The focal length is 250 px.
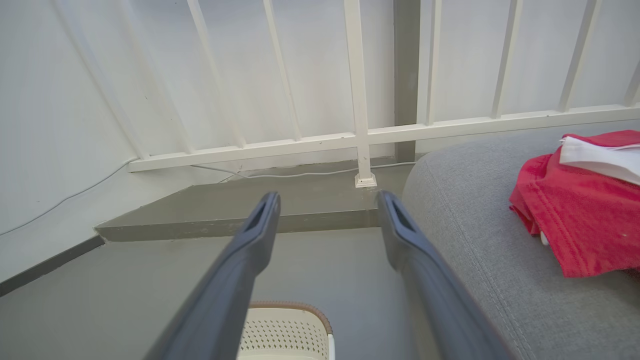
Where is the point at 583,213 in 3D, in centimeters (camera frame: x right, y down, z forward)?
(21.6, 2.9, 19.0)

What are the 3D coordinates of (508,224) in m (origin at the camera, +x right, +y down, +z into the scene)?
(0.211, 0.051, 0.269)

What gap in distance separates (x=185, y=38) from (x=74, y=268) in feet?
2.956

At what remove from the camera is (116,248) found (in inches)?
34.27

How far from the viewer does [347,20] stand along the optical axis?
592 mm

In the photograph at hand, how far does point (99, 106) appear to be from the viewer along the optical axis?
76.0cm

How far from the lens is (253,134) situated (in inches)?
41.03

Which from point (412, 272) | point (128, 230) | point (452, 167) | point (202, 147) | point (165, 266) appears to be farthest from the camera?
point (202, 147)

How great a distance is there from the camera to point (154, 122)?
88.0 cm

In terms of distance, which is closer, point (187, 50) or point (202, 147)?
point (187, 50)

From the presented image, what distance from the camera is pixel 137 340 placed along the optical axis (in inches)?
22.44

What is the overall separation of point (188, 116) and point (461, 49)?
1.044m

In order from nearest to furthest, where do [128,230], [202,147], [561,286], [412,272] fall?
[412,272] → [561,286] → [128,230] → [202,147]

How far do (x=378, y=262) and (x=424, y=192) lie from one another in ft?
1.043

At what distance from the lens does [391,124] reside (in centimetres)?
97.0

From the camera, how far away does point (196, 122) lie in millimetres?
1019

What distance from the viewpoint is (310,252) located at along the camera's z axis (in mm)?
715

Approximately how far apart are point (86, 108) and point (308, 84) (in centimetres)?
72.6

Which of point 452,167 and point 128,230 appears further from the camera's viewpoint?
point 128,230

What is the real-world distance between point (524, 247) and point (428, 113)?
0.539m

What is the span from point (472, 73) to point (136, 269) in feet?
4.240

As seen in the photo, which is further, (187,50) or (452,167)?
(187,50)

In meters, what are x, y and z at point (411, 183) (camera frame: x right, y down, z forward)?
(0.177, 0.009, 0.468)
